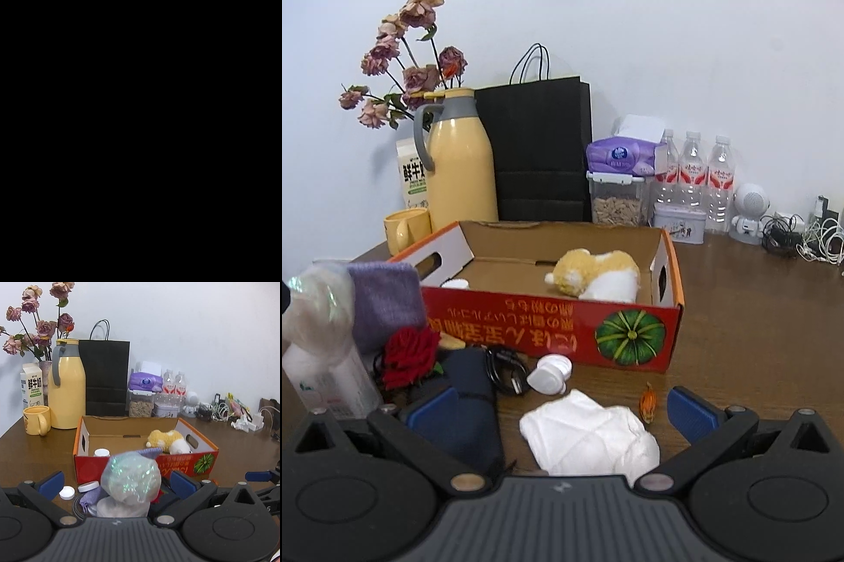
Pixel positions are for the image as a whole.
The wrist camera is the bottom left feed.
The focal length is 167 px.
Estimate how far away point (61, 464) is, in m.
0.380
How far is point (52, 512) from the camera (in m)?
0.064
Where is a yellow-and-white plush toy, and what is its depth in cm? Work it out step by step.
Position in the image: (167, 441)
Opposite edges: (146, 442), (187, 442)
Span in the image = 187 - 146 = 41 px
Actual span ≈ 11.1 cm
Depth = focal length × actual span / span in the image = 167 × 11.1 / 41 = 45.2 cm
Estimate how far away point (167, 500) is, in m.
0.254
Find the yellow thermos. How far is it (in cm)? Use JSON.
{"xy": [66, 384], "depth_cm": 50.3}
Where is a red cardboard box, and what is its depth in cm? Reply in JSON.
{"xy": [185, 463], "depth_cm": 33.4}
